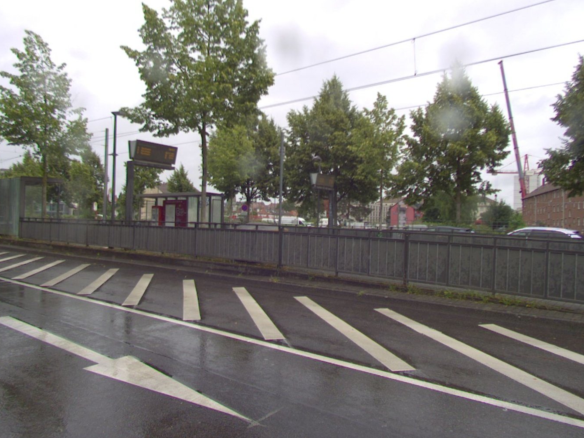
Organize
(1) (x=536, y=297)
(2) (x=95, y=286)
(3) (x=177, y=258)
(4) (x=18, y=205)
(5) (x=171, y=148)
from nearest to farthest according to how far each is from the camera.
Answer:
1. (1) (x=536, y=297)
2. (2) (x=95, y=286)
3. (3) (x=177, y=258)
4. (5) (x=171, y=148)
5. (4) (x=18, y=205)

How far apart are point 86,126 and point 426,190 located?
22.5 meters

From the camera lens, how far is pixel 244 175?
27.0 meters

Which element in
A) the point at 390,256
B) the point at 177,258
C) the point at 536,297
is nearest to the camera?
the point at 536,297

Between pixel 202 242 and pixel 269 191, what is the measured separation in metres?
28.0

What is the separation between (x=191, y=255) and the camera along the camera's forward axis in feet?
37.1

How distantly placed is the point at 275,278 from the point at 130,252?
6.15 meters

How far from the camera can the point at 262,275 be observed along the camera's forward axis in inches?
383

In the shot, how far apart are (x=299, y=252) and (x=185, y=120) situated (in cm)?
434

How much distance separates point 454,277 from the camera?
744cm

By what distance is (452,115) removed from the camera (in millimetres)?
28772

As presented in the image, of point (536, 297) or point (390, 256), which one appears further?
point (390, 256)

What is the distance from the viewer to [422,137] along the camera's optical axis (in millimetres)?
30746

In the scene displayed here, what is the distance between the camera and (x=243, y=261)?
10.2 m

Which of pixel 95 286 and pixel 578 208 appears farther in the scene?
pixel 578 208

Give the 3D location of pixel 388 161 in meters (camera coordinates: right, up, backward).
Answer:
(4.38, 2.54, -20.12)

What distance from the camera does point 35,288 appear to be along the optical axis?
860cm

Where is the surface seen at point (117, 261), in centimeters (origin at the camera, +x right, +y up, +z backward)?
(-520, -124, -1266)

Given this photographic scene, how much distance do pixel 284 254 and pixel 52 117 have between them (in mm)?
13072

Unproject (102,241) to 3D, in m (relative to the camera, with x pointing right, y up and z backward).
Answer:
(-6.26, -0.71, -13.98)

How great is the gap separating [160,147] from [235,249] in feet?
18.8

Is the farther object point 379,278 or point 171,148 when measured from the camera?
point 171,148

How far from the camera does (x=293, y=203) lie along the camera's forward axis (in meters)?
38.4
